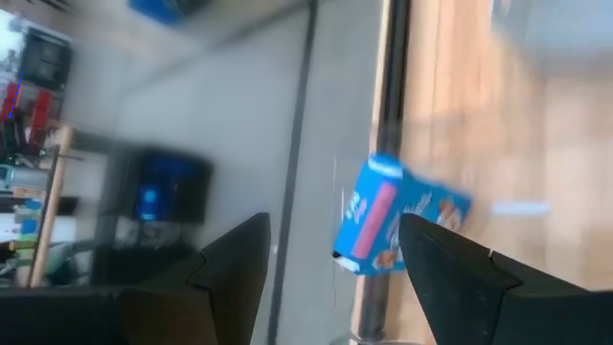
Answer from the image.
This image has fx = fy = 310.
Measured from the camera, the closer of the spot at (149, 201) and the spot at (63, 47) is the spot at (149, 201).
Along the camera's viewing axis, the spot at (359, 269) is 0.21 meters out.
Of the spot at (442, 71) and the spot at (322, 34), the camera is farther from the spot at (322, 34).
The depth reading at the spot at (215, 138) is 2.30 meters.
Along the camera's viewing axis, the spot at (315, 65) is 1.71 meters out.
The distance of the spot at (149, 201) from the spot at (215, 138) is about 0.63 meters.
